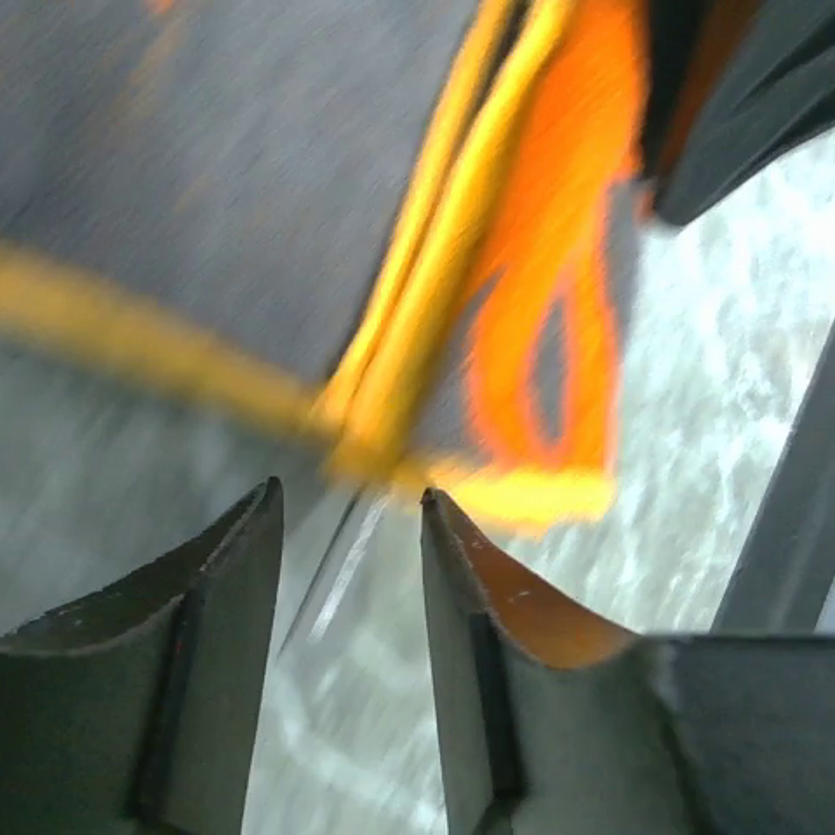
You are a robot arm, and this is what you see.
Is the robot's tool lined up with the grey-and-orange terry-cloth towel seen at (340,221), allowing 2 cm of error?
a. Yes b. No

b.

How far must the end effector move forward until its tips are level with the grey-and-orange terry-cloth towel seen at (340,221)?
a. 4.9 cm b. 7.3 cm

a.

